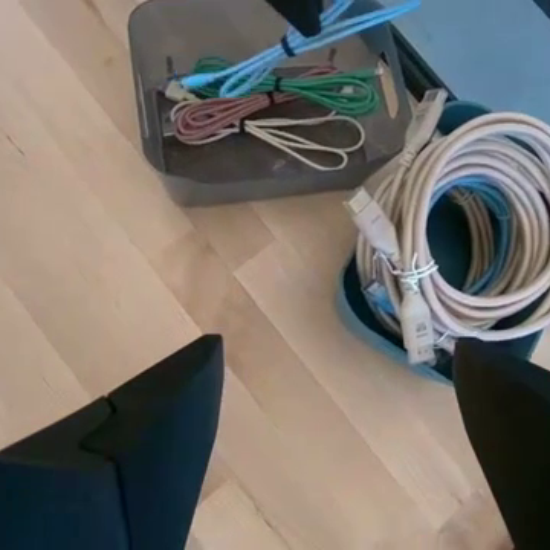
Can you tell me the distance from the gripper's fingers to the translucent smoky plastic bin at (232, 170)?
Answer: The straight-line distance between the gripper tips and the translucent smoky plastic bin at (232, 170) is 336mm.
